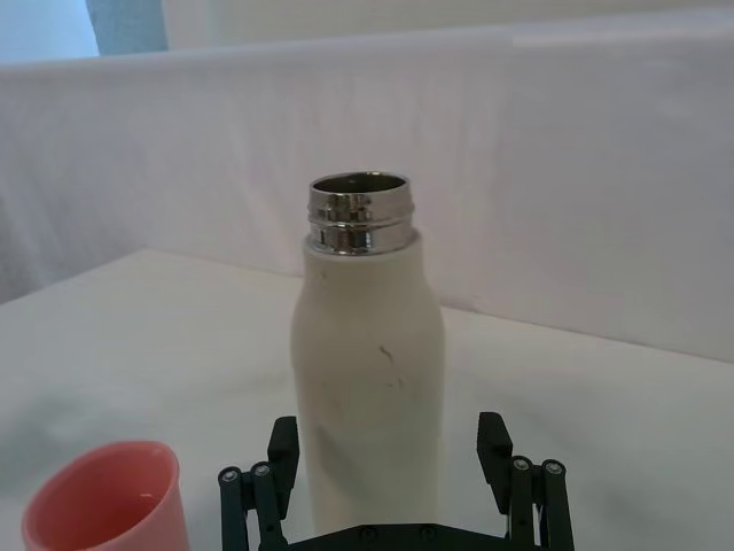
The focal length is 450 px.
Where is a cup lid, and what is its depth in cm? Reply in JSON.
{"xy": [103, 501], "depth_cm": 24.9}
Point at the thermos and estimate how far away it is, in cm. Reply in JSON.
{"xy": [367, 378], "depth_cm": 19.2}
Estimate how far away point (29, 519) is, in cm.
20.7
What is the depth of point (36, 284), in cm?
104.0
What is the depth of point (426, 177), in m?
0.498
